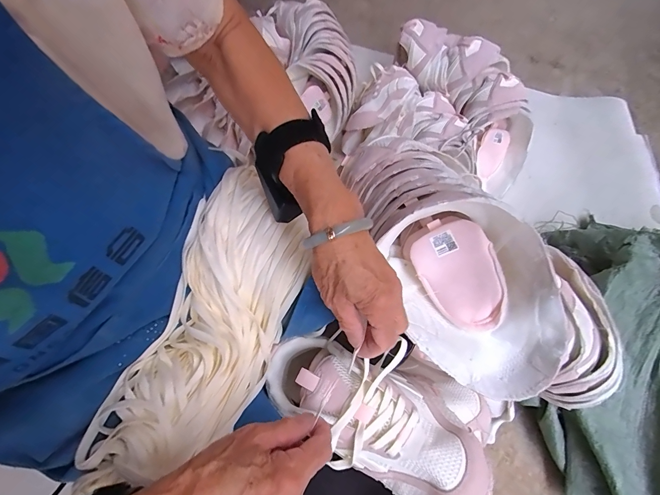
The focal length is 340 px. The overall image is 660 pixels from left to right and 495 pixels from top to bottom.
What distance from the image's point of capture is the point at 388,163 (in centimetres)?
43.0

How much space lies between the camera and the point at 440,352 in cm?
33.7

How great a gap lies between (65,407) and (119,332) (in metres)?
0.078

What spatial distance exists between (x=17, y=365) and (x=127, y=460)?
4.59 inches

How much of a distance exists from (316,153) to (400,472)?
31.2cm

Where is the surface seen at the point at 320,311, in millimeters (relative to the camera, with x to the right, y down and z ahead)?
(-9, 68, 351)

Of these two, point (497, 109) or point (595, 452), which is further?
point (497, 109)

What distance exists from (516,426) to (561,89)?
1009 mm

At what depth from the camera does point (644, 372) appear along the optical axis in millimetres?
599

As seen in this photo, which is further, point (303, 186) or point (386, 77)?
point (386, 77)

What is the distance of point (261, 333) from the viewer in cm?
35.8

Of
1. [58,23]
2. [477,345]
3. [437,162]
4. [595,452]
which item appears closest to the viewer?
[58,23]

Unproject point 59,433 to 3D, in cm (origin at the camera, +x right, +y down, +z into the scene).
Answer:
(-24.0, 16.6, 30.1)

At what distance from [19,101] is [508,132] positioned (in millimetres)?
837

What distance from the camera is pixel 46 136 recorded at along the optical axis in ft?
0.673

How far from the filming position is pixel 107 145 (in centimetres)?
23.7

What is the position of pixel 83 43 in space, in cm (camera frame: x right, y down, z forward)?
(-15.3, -12.7, 22.0)

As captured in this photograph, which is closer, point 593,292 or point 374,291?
point 374,291

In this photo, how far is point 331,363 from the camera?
0.345 m

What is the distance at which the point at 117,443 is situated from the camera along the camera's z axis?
0.961 feet

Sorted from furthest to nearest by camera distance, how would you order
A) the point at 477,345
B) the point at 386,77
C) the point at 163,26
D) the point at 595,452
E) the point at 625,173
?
1. the point at 625,173
2. the point at 386,77
3. the point at 595,452
4. the point at 477,345
5. the point at 163,26

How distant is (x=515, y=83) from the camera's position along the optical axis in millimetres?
711

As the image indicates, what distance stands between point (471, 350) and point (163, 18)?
38.6 centimetres
